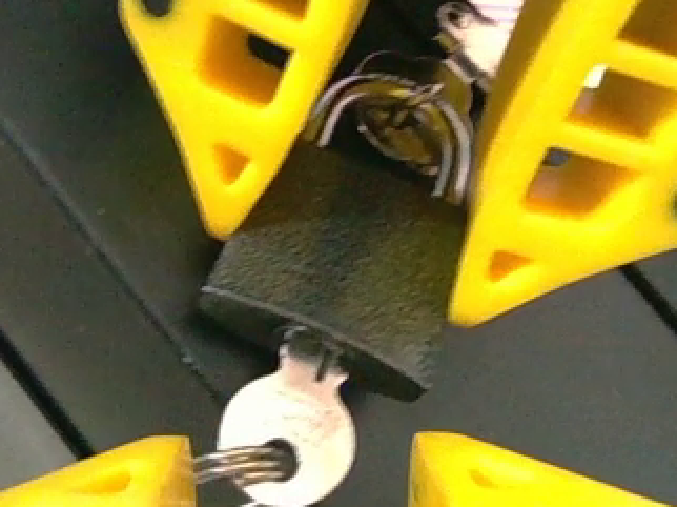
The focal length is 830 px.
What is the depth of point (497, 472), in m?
0.080
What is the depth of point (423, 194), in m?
0.114
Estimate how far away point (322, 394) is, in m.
0.105
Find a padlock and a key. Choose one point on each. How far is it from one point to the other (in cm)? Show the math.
Padlock: at (347, 249), depth ≈ 11.0 cm
Key: at (291, 404), depth ≈ 10.4 cm
Difference in the image plane ≈ 2.1 cm
Depth difference = 11.0 - 10.4 = 0.6 cm
Distance = sqrt(difference in the image plane^2 + depth difference^2) = sqrt(2.1^2 + 0.6^2) = 2.2 cm
